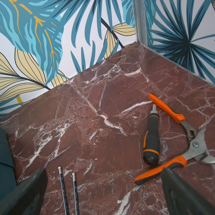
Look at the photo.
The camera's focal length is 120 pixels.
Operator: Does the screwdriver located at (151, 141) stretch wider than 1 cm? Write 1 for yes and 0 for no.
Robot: 1
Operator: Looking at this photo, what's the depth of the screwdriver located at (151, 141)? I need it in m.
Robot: 0.265 m.
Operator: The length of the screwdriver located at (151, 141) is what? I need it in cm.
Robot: 15.4 cm.
